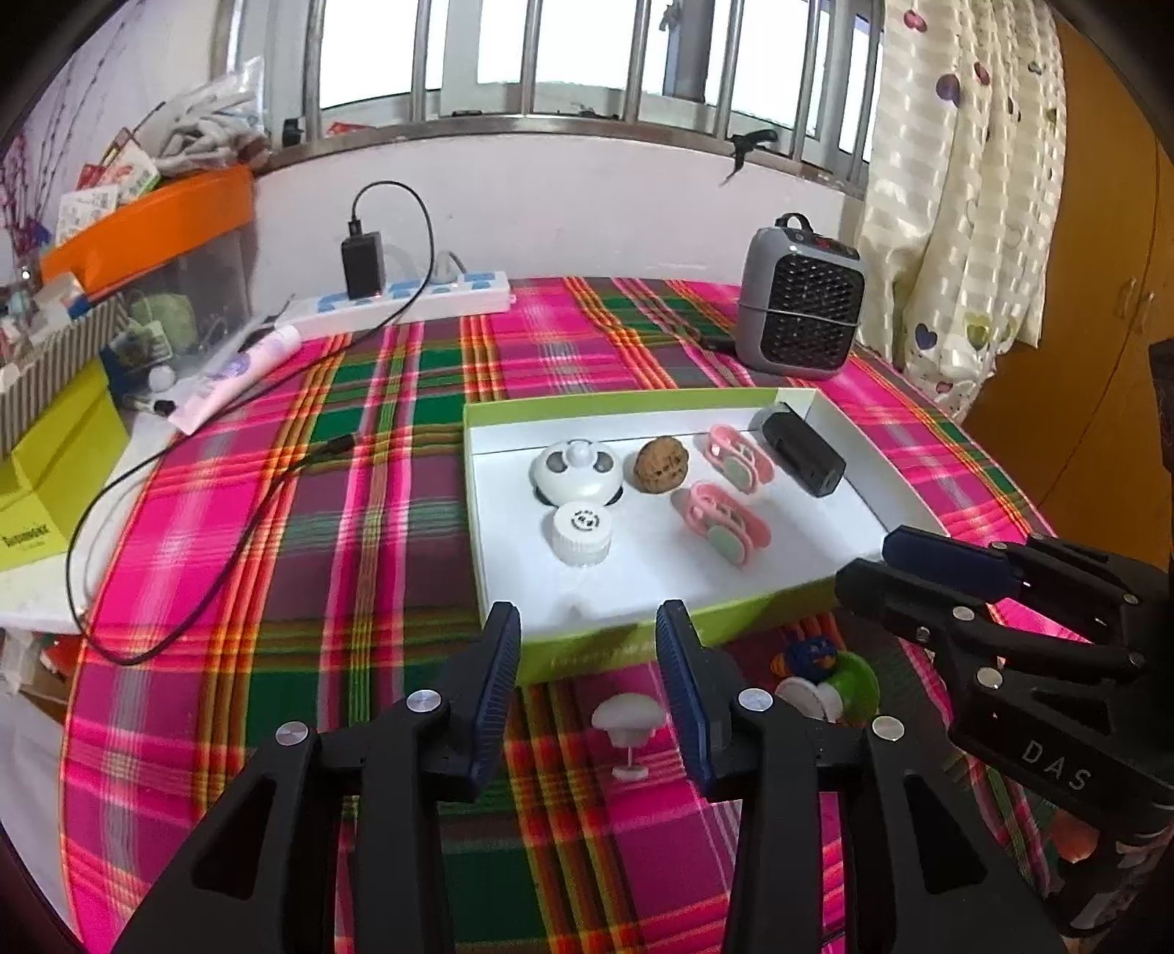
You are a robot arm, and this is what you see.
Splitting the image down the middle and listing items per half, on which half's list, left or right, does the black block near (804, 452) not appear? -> left
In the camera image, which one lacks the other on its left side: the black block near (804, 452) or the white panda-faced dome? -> the white panda-faced dome
